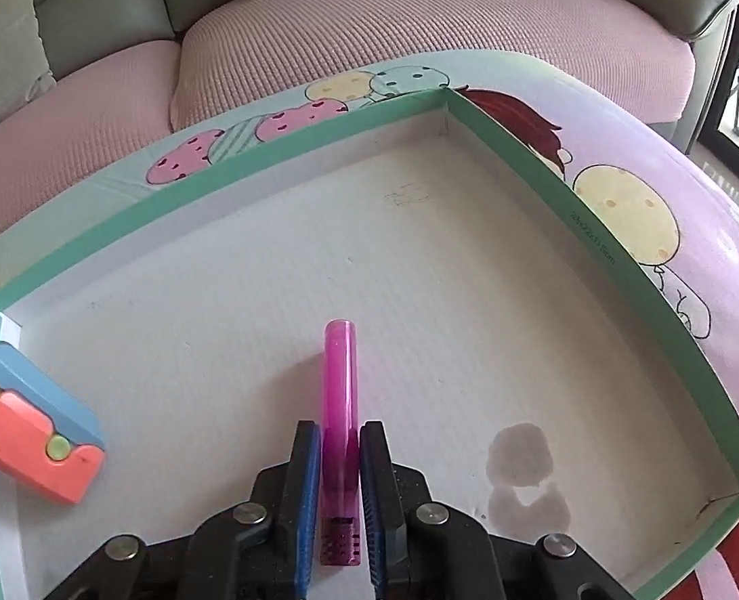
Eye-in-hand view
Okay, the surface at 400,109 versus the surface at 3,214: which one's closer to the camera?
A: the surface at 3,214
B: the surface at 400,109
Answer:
B
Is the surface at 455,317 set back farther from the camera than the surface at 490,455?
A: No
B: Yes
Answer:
B
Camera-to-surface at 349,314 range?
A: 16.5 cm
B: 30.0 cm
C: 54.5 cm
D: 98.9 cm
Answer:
A
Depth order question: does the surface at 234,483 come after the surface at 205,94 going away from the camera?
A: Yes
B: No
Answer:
B
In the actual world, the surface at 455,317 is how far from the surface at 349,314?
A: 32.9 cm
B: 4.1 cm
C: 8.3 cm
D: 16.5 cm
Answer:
B
